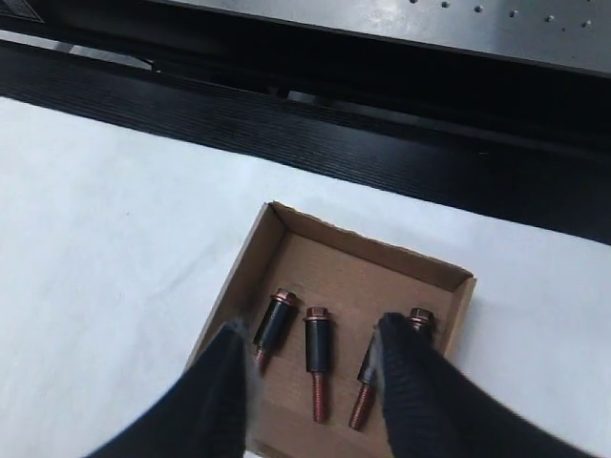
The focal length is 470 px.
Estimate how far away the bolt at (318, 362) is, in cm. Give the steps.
Real size ≈ 8.0 cm
Endpoints: (316, 307), (321, 421)
Size in the image = sqrt((321 - 316)^2 + (421 - 307)^2) = 114 px
Distance = focal length * real size / size in the image = 470 * 8.0 / 114 = 33.0 cm
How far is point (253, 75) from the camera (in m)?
0.477
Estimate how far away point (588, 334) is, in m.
0.339
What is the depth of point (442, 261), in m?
0.319
